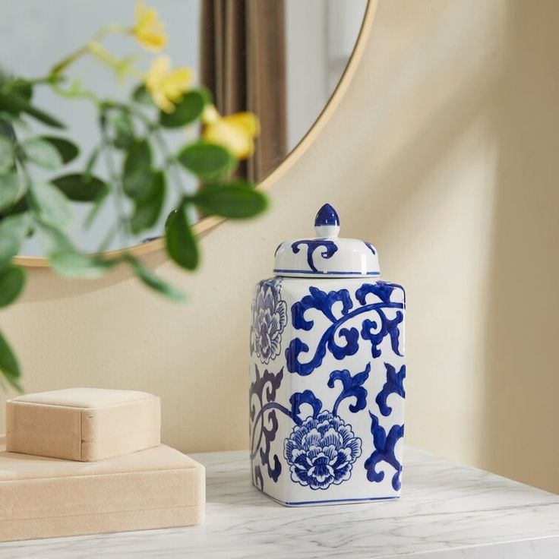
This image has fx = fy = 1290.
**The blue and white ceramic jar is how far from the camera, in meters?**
1.22 m

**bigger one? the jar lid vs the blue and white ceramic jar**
the blue and white ceramic jar

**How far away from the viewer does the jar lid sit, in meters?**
1.24 m

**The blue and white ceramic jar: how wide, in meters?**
0.15 m

